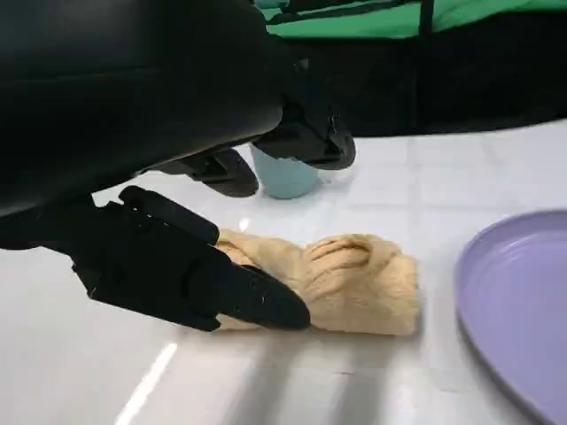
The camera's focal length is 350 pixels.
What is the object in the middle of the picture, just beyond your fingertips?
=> A folded towel.
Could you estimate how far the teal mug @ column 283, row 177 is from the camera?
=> That's 0.388 meters.
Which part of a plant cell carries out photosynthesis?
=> The chloroplast.
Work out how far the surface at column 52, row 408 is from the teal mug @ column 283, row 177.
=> About 0.279 meters, straight-line.
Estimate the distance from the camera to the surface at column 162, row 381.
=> Maybe 0.237 meters.
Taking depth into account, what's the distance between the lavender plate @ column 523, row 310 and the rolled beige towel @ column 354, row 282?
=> They're about 0.113 meters apart.
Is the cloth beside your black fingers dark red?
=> No, it's beige.
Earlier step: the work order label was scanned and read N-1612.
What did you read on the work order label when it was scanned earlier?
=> The work order label read N-1612.
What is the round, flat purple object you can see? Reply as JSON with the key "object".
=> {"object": "plate"}
